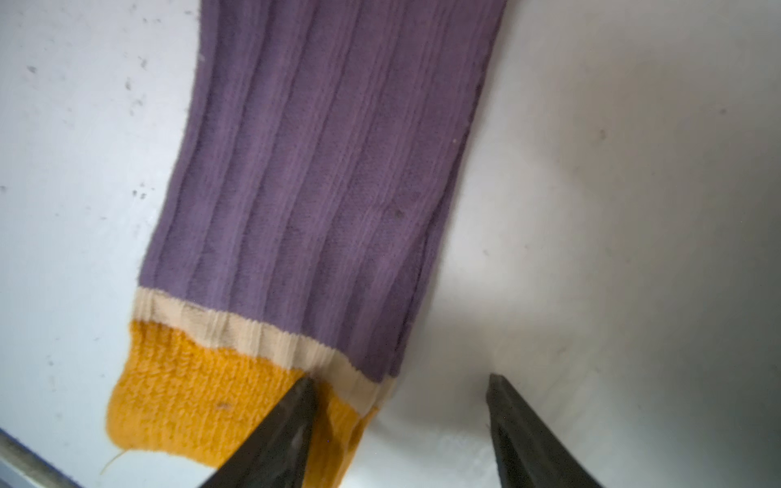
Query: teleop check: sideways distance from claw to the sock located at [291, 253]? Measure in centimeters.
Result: Something like 3.4 centimeters left.
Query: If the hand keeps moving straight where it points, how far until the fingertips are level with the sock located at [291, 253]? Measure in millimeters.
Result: Close to 15 millimeters.
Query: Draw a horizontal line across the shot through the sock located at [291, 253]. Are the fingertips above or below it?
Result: In the shot, the fingertips are below the sock located at [291, 253].
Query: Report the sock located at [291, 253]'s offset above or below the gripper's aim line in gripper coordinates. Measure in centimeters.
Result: Move the gripper 4.4 centimeters up.
